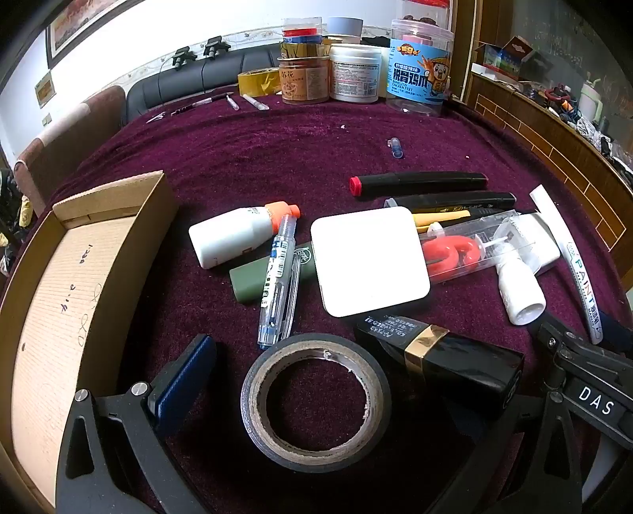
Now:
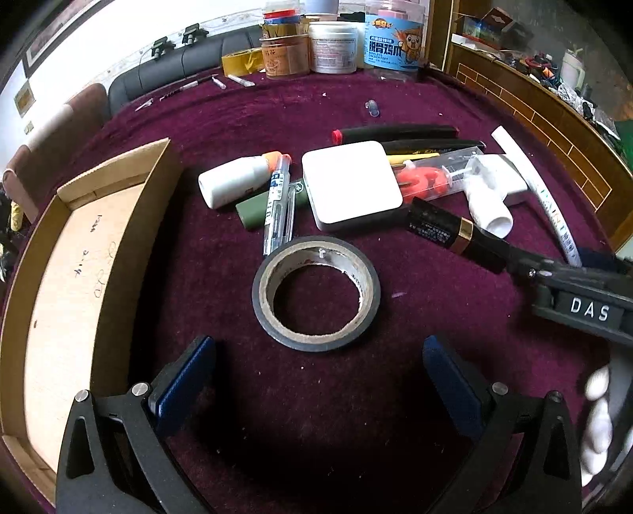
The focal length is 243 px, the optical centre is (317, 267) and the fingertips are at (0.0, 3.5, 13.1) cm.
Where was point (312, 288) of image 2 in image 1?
[313, 387]
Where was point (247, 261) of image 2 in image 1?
[238, 345]
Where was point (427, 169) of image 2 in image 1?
[459, 238]
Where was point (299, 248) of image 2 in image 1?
[299, 349]
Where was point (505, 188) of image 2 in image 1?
[539, 260]
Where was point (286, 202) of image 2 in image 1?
[288, 278]
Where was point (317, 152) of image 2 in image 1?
[331, 220]
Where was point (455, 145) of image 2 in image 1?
[485, 199]
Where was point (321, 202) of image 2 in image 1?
[329, 290]
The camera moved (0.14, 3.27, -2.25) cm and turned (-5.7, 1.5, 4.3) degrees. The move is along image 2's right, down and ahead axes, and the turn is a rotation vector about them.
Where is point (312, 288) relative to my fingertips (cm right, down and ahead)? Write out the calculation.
In image 1: (313, 387)
Lens distortion: too large to triangulate
Depth ~ 12.6 cm
Right of the camera = (x - centre x) * depth / focal length = (312 - 317) * 12.6 / 243 = -0.3 cm
Down from the camera = (y - centre y) * depth / focal length = (288 - 267) * 12.6 / 243 = 1.1 cm
From the fingertips = (right, down, depth) - fingertips = (-0.3, 1.1, 12.6) - (0.0, 3.5, 13.1) = (-0.3, -2.4, -0.5) cm
Would the fingertips close on that exact spot? no
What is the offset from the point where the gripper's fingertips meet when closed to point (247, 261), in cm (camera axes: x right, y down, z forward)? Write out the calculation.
In image 1: (238, 345)
Lens distortion: too large to triangulate
Depth ~ 13.6 cm
Right of the camera ~ -4.1 cm
Down from the camera ~ -0.3 cm
From the fingertips = (right, down, depth) - fingertips = (-4.1, -0.3, 13.6) - (0.0, 3.5, 13.1) = (-4.1, -3.8, 0.5) cm
Would the fingertips close on that exact spot? no
